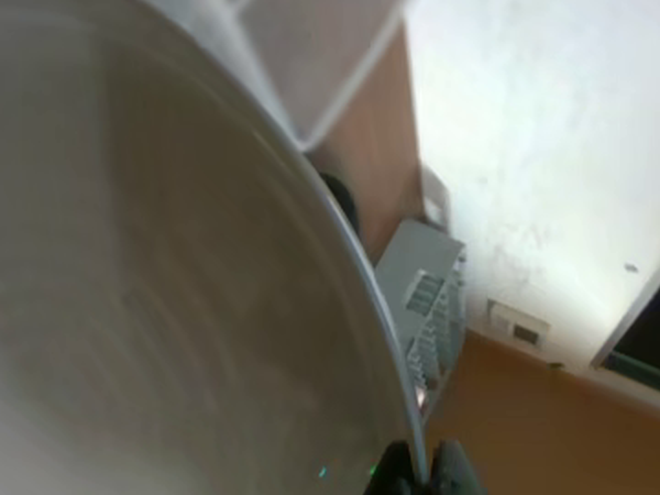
Tell me whether the surface at (530, 85) is closer to the camera than the surface at (41, 417).
[a] Yes
[b] No
b
What depth does the camera see the surface at (277, 57) at?
[a] 156mm
[b] 452mm
[c] 265mm
[d] 771mm
b
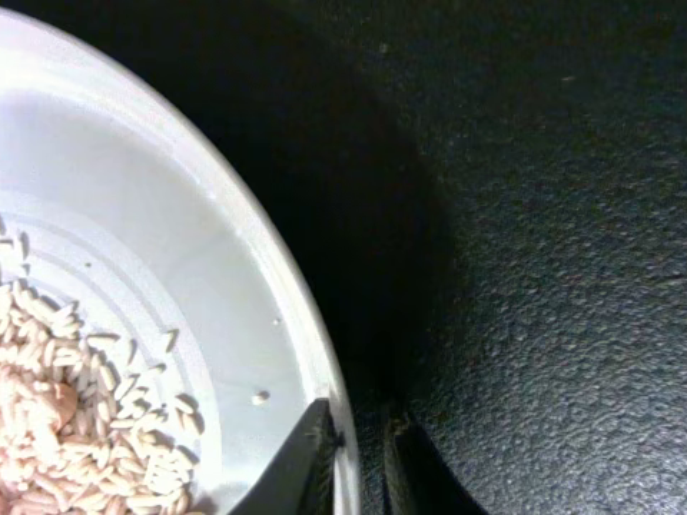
What depth does the camera see the surface at (382, 80) at?
[a] 34mm
[b] 96mm
[c] 57mm
b
